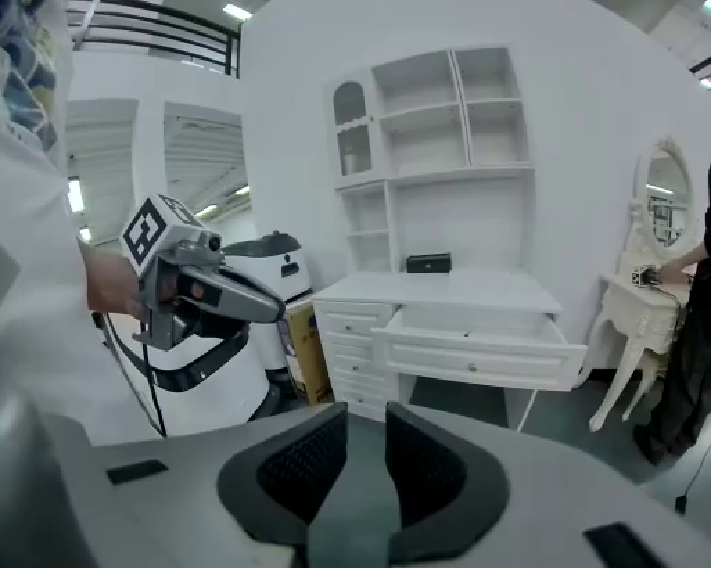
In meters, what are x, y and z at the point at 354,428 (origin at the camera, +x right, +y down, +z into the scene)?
(-0.015, 0.793, 0.997)

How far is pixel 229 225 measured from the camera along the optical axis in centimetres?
525.8

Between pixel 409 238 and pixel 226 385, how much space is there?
1.239m

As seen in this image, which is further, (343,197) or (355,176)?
(343,197)

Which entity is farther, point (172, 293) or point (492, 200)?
point (492, 200)

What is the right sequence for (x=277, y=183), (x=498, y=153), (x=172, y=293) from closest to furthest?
1. (x=172, y=293)
2. (x=498, y=153)
3. (x=277, y=183)

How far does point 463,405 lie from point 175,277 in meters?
1.365

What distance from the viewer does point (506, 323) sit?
0.670 meters

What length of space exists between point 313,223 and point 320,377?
108.3cm

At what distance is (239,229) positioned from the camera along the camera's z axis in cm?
509.1

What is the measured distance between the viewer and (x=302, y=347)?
1.070 m

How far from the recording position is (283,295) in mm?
1262

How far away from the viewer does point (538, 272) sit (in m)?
0.811

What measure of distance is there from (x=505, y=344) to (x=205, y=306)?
587 mm

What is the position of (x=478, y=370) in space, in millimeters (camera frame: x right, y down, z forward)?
(331, 228, 480)

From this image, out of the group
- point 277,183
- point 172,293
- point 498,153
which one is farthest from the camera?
point 277,183

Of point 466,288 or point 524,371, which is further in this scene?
point 466,288

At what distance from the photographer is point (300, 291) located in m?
1.394

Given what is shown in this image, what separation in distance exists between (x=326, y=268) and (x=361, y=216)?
1.583 feet

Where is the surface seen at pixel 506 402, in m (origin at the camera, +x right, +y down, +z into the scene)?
(0.888, 0.682, 0.943)

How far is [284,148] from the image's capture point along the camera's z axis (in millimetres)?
1499

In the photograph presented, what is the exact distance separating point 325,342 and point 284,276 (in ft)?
1.753

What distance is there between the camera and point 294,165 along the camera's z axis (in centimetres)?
149.5
